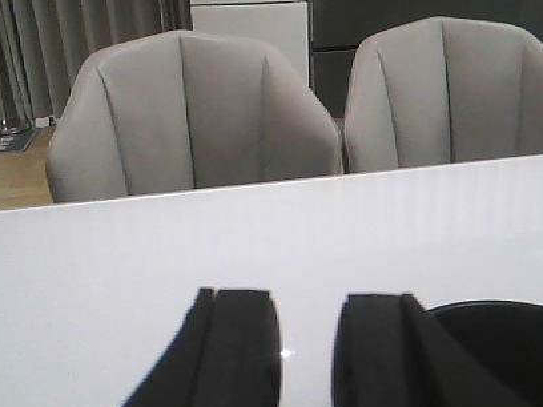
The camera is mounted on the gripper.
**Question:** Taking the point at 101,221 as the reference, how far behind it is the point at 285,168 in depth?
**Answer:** About 33 cm

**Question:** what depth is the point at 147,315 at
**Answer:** About 63 cm

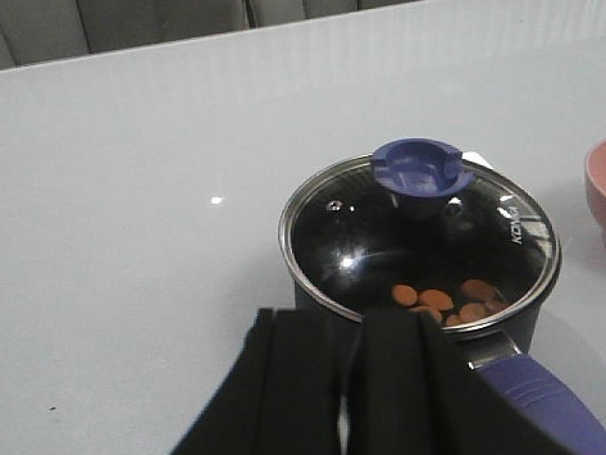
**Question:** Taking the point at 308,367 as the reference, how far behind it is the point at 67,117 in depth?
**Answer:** About 62 cm

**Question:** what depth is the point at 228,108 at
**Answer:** About 72 cm

